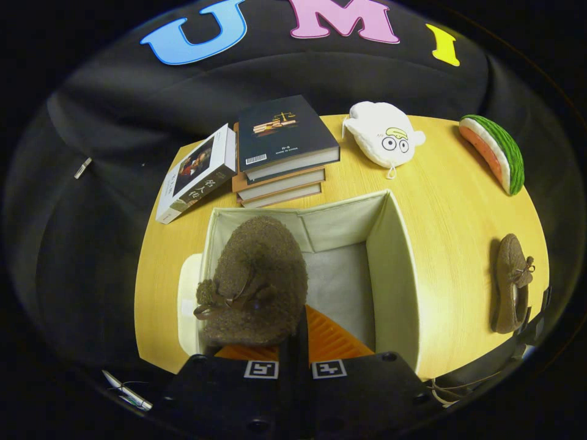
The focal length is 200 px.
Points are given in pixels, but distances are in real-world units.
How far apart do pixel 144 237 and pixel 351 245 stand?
1.820ft

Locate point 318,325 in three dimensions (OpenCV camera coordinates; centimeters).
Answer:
(1.5, 7.4, 10.6)

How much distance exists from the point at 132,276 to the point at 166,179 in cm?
51.7

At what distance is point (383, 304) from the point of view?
22.4 cm

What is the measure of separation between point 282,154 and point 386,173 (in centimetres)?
23.9

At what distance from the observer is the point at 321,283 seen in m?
0.312

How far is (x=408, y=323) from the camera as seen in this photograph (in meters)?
0.140

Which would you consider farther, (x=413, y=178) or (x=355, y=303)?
(x=413, y=178)

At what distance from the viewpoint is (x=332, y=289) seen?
0.303m

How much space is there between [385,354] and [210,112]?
2.476 ft

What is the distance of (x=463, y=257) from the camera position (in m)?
0.275

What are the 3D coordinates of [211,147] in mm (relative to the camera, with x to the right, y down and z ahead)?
(-187, -191, 404)

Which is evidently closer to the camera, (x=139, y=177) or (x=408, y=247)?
(x=408, y=247)

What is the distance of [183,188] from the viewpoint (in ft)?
1.319

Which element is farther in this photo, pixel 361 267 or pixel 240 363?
pixel 361 267

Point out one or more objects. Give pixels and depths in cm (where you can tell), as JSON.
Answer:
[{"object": "brown fuzzy shoe", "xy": [254, 281]}, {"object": "open beige storage box", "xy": [395, 269], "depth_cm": 18.6}, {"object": "cream lid", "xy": [186, 305], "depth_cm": 34.4}, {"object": "wooden table", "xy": [449, 201], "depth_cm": 33.5}, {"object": "watermelon-slice toy", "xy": [494, 152]}, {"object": "white plush toy", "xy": [385, 140], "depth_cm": 33.9}]

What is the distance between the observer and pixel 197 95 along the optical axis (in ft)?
1.538

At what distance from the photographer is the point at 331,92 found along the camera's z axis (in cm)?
52.4
